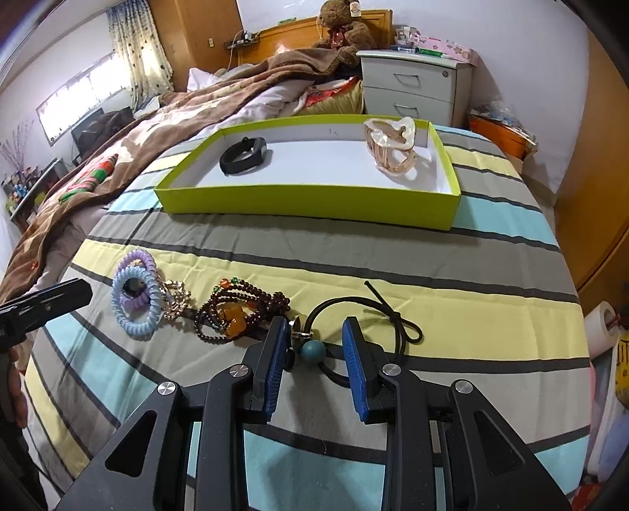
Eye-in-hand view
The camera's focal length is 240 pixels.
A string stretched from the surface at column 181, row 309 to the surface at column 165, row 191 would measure 0.130 meters.
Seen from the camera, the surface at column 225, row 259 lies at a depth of 0.174 meters.
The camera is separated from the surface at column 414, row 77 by 0.627 meters.
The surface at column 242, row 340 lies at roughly 0.134 meters from the camera.
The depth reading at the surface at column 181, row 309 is 0.139 meters.
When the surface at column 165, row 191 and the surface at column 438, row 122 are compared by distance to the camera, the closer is the surface at column 165, row 191.
